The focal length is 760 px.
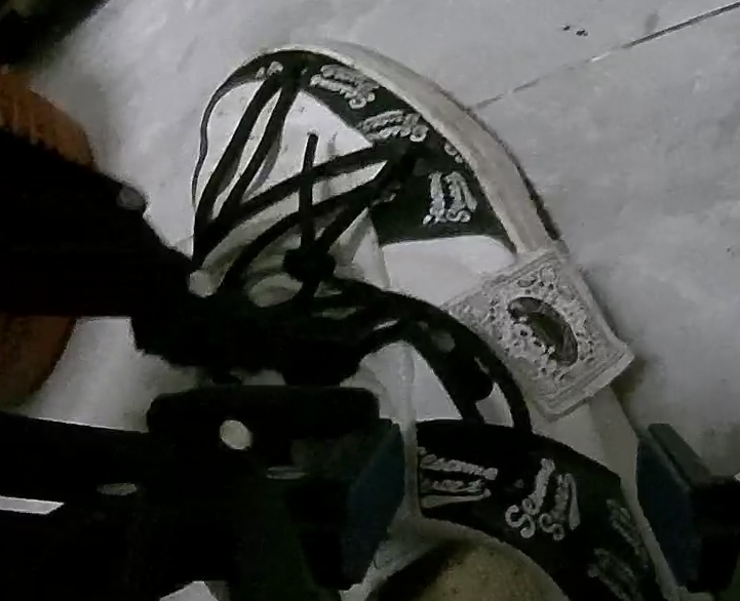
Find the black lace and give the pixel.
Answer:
(256,152)

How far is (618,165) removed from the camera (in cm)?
24.9

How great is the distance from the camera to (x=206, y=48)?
0.388 meters

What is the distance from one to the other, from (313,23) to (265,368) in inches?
8.29

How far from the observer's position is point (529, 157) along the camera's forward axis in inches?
10.60

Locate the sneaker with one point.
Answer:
[439,196]

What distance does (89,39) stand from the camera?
1.524 ft

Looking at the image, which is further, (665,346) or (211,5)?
(211,5)

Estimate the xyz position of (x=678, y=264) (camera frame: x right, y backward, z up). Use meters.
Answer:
(0.100, -0.232, 0.012)

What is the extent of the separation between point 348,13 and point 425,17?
4.4 centimetres

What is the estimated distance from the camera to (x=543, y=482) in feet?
0.542

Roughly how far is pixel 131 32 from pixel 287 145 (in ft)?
0.809

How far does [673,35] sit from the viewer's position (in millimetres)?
244

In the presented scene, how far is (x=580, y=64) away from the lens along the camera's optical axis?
264 mm

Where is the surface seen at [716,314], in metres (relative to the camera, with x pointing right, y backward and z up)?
(0.109, -0.223, -0.005)

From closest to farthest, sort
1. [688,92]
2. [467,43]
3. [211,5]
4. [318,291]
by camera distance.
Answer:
[318,291] → [688,92] → [467,43] → [211,5]

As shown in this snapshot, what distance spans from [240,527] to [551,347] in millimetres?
141

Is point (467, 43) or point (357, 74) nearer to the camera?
point (357, 74)

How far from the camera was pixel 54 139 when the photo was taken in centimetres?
39.7
